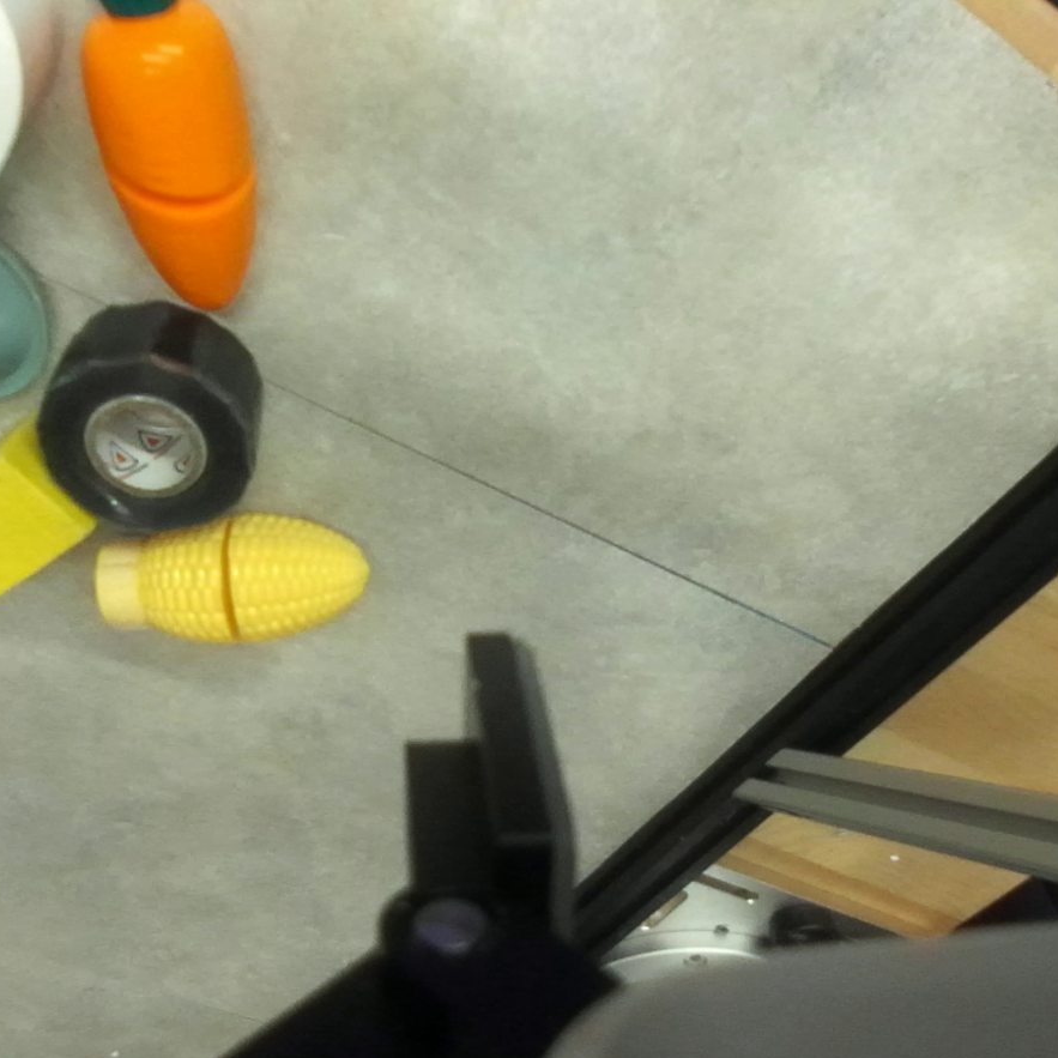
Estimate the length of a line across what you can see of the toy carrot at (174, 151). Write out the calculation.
Actual size ≈ 3.3 cm
Edges: (104, 166), (248, 136)
Apparent size = √((248 − 104)² + (166 − 136)²) = 147 px
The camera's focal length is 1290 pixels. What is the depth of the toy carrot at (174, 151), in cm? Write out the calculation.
Depth = focal length × actual size / apparent size = 1290 × 3.3 / 147 = 29.0 cm
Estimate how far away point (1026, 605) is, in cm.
39.7
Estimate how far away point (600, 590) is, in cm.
40.3
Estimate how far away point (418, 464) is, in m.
0.37
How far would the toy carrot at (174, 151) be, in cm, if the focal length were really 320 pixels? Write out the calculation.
Depth = focal length × actual size / apparent size = 320 × 3.3 / 147 = 7.2 cm
